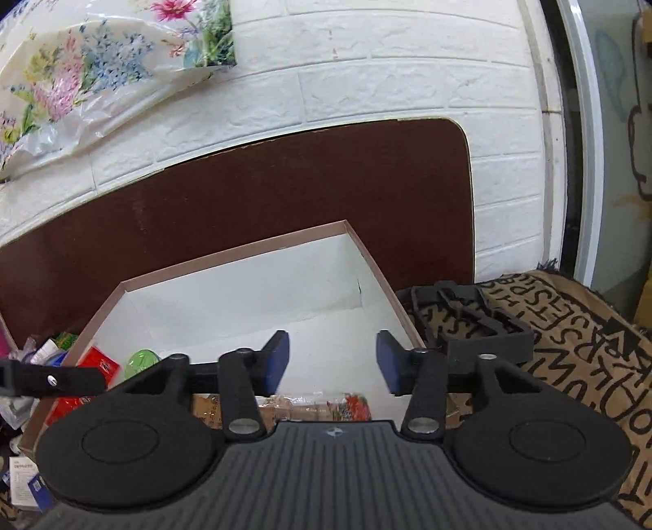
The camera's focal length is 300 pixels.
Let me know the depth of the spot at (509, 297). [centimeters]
34.6
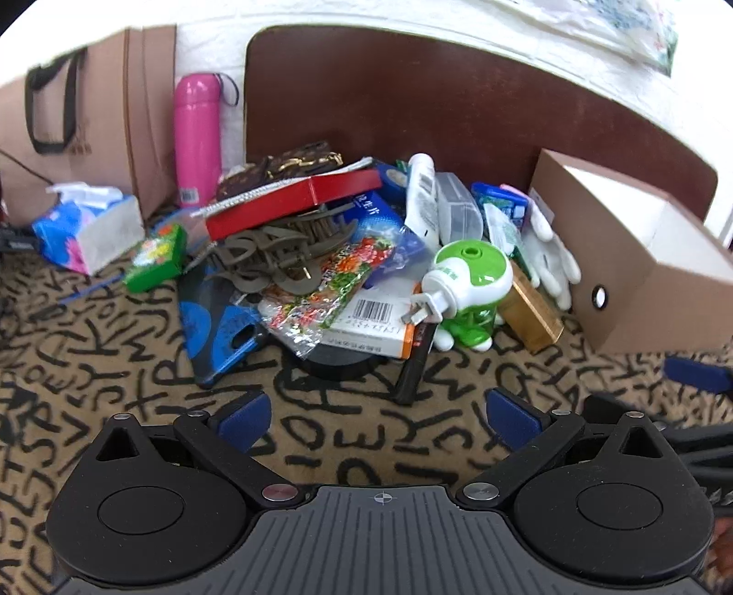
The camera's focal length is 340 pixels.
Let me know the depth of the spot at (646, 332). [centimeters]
27.1
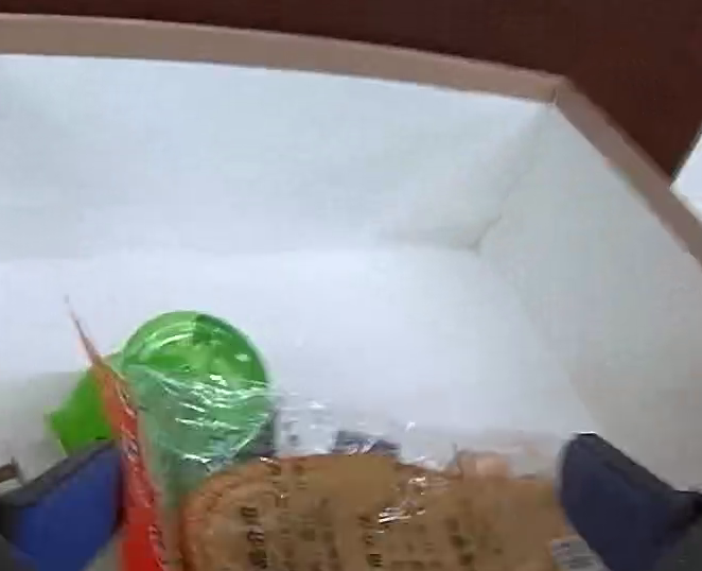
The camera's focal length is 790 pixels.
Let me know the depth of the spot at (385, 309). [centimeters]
39.5
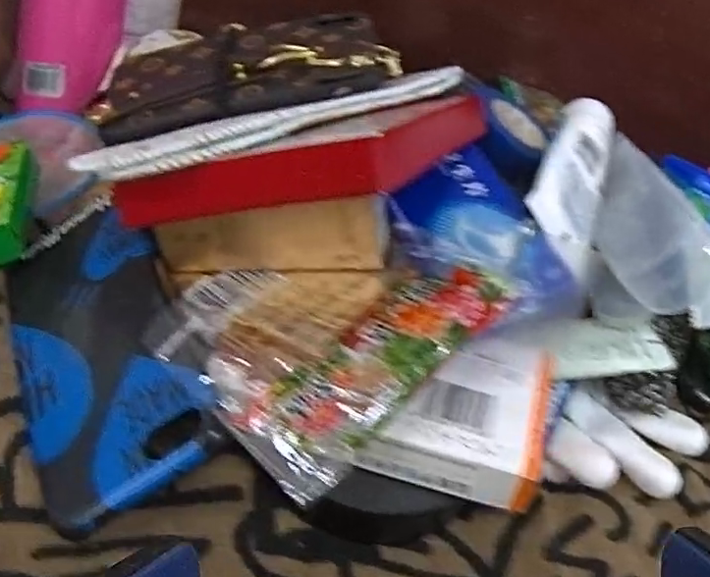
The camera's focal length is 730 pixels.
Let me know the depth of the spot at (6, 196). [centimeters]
27.8
